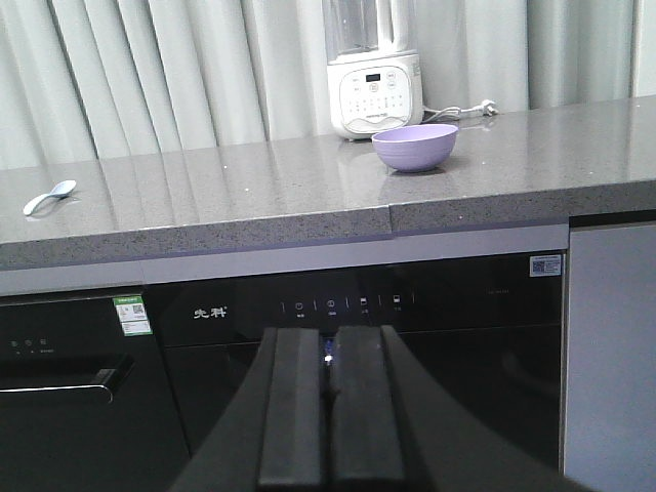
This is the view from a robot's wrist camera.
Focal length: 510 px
What's the range from the camera to the surface at column 62, row 112 (inches)? Reply in plain English. Depth: 52.4 inches.
What's the range from the camera to the surface at column 574, row 191 (inches)? Reply in plain English. Depth: 25.0 inches.
What's the range from the camera to the surface at column 527, row 414 (inches)? Reply in plain English. Depth: 30.2 inches.
